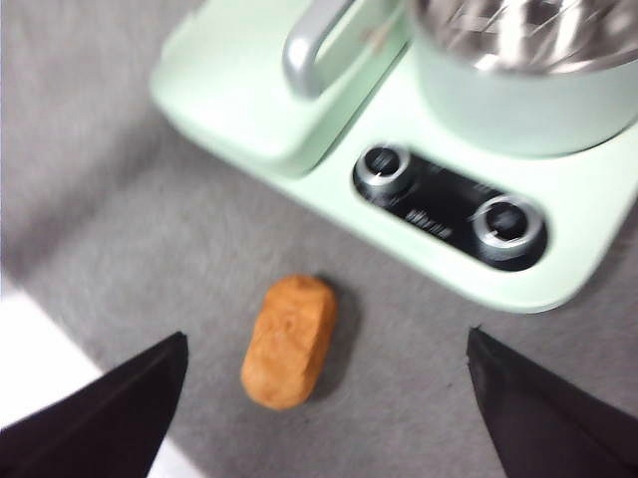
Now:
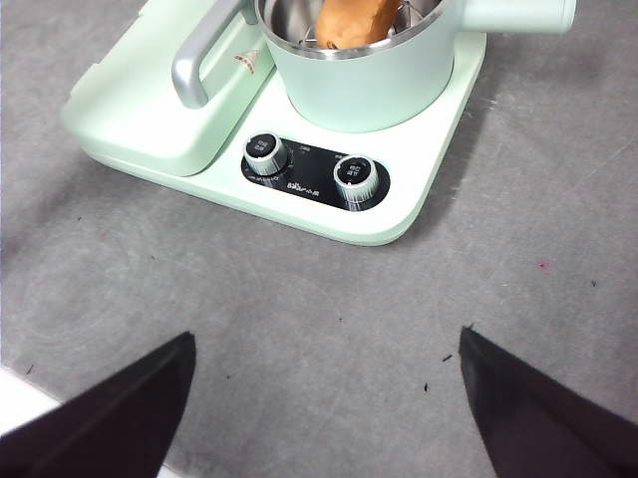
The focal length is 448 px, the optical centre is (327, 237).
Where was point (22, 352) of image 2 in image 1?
[92, 332]
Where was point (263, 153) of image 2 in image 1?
[383, 172]
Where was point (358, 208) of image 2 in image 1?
[498, 266]
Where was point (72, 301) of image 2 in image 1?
[147, 287]
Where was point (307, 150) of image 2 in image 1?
[438, 172]
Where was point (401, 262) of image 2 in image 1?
[536, 328]
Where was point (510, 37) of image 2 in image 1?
out of view
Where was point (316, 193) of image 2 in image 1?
[446, 233]
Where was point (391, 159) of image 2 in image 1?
[554, 208]
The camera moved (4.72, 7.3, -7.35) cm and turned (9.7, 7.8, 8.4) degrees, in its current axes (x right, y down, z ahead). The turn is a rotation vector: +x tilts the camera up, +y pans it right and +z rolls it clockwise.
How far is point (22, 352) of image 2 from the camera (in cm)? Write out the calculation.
Same point in image 1: (92, 332)
Lens distortion: small
Without the rotation = (92, 332) rotated by (-9.7, -7.8, -8.4) degrees = (15, 472)
Shift in y = 472 - 352 = 120 px
Pixels from centre = 472 - 237 = 235 px
Depth = (focal length × move down - pixels from centre × move ahead) / shift = (448 × 7.3 - 235 × (-7.35)) / 120 = (3270.4 - (-1727.25)) / 120 = 4997.65 / 120 = 41.6 cm
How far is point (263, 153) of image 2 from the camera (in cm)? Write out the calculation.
Same point in image 1: (383, 172)
Lens distortion: small
Without the rotation = (383, 172) rotated by (-9.7, -7.8, -8.4) degrees = (317, 245)
Shift in y = 245 - 153 = 92 px
Pixels from centre = 245 - 237 = 8 px
Depth = (focal length × move down - pixels from centre × move ahead) / shift = (448 × 7.3 - 8 × (-7.35)) / 92 = (3270.4 - (-58.8)) / 92 = 3329.2 / 92 = 36.2 cm
